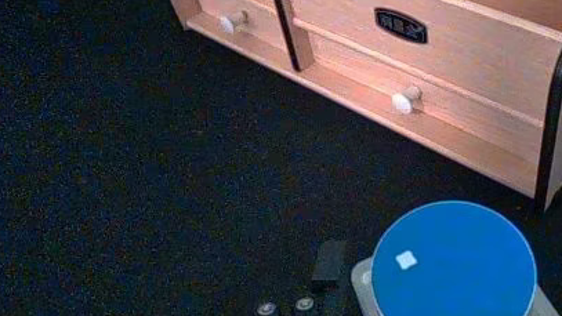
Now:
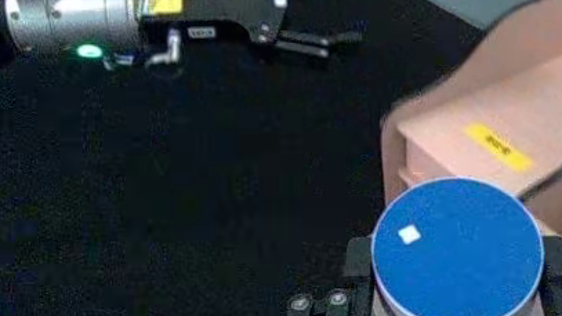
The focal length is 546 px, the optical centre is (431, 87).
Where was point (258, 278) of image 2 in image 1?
[49, 105]
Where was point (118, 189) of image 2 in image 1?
out of view
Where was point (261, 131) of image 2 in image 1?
out of view
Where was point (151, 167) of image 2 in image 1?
out of view
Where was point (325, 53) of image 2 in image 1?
out of view
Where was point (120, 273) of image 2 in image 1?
out of view
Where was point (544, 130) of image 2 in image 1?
out of view
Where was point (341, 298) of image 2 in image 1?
on the gripper
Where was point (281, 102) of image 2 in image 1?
out of view
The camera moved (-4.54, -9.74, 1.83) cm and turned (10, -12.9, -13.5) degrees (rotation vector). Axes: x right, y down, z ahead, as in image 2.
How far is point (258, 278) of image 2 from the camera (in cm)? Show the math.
Same point in image 1: (49, 105)
Lens distortion: small
Without the rotation = (49, 105) rotated by (-10, 12.9, 13.5) degrees = (202, 126)
Parallax in y = 126 − 278 = -152 px
Pixels from centre = 126 − 87 = 39 px
Depth = (focal length × move down − pixels from centre × move ahead) ÷ parallax = (546 × (-9.74) − 39 × 1.83) ÷ (-152) = (-5318.04 − 71.37) ÷ (-152) = -5389.41 ÷ (-152) = 35.5 cm
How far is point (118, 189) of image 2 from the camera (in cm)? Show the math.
Same point in image 1: out of view, so can't triangulate
Depth by eye ≈ 41.9 cm
